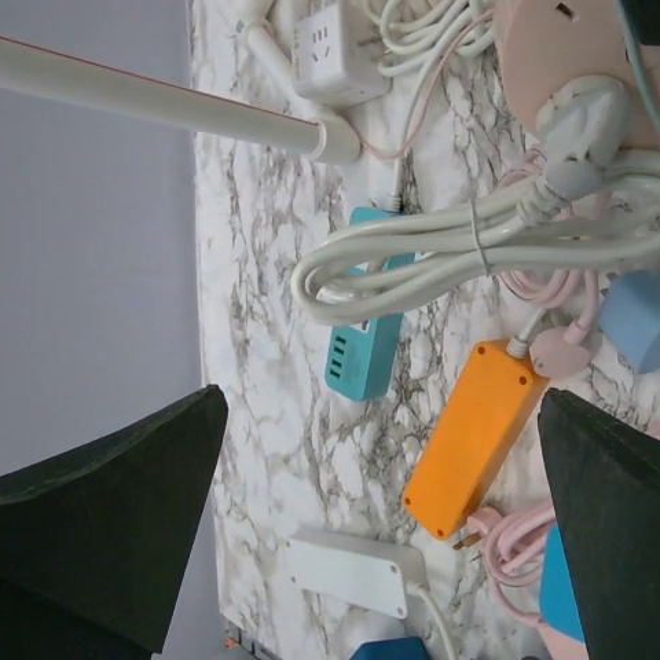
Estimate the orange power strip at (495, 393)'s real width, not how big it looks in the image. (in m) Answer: 0.054 meters
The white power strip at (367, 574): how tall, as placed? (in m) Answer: 0.031 meters
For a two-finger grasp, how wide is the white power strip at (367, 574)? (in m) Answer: 0.057 meters
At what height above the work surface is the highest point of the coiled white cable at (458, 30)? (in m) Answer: 0.031 meters
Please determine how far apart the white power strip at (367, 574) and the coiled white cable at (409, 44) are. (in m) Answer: 0.433 meters
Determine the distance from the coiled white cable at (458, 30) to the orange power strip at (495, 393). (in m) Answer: 0.247 meters
